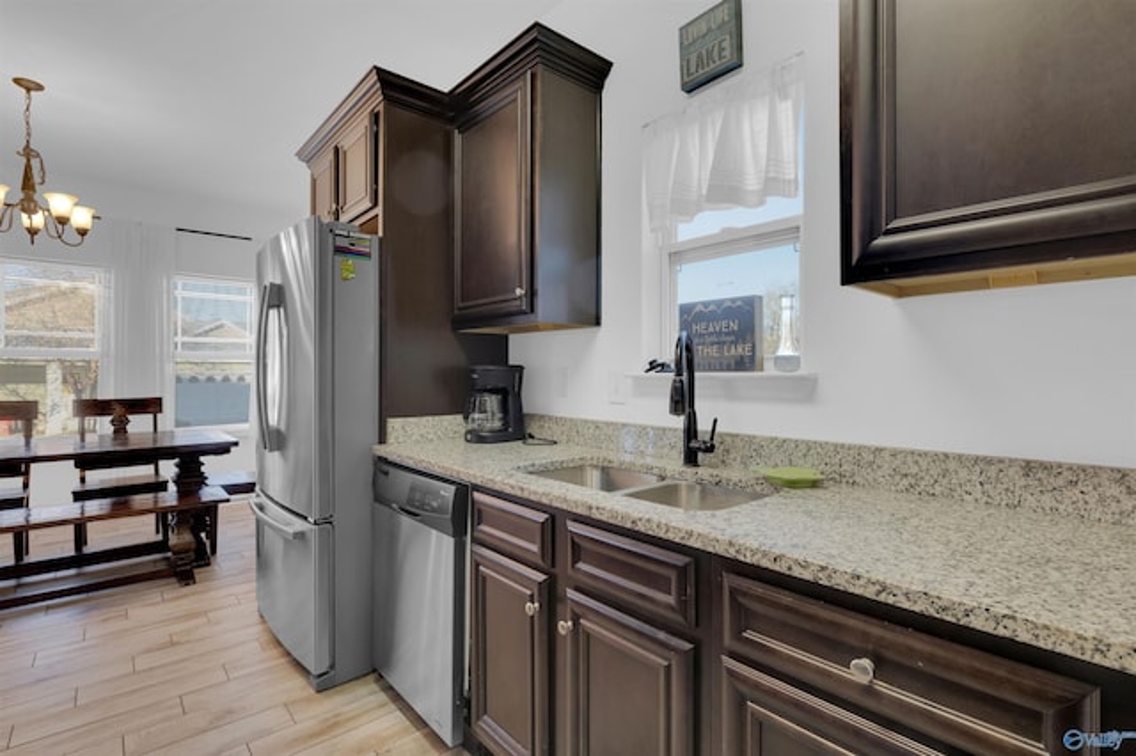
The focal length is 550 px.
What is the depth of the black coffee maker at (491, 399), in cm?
238.1
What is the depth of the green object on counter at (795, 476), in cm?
144.7
